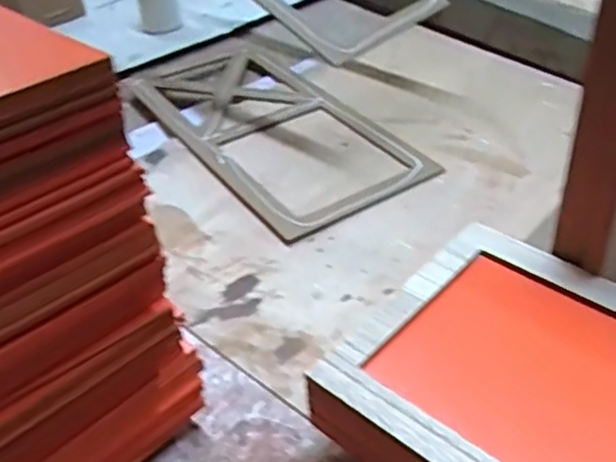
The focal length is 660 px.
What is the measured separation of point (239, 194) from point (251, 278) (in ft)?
0.42

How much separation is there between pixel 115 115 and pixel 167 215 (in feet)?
1.16

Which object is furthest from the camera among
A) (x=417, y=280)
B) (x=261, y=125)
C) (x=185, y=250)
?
(x=261, y=125)

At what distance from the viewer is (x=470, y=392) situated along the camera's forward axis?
0.52m

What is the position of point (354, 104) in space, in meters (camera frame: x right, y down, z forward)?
(0.059, -0.159, 0.832)

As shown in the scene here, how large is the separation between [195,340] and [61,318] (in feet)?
0.65

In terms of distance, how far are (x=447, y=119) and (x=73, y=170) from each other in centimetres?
58.3

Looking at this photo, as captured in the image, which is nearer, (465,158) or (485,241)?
(485,241)

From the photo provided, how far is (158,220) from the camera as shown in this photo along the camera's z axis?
64.8 centimetres

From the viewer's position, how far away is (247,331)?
53.5 cm

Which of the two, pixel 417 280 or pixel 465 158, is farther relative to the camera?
pixel 465 158

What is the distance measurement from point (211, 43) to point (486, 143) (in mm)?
501

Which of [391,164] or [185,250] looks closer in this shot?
[185,250]

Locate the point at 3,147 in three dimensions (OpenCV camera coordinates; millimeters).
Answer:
(-127, -35, 276)

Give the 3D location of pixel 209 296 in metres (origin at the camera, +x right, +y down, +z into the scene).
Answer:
(-0.085, 0.057, 0.572)

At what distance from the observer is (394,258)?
1.972 feet

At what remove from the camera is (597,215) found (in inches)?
17.39

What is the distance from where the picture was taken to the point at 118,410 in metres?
0.40

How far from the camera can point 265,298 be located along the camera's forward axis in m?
0.57

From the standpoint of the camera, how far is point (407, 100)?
86.4 cm

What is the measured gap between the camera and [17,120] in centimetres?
27.5

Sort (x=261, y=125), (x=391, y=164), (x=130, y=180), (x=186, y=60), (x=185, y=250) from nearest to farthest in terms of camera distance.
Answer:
(x=130, y=180)
(x=185, y=250)
(x=391, y=164)
(x=261, y=125)
(x=186, y=60)

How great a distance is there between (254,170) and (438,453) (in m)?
0.42
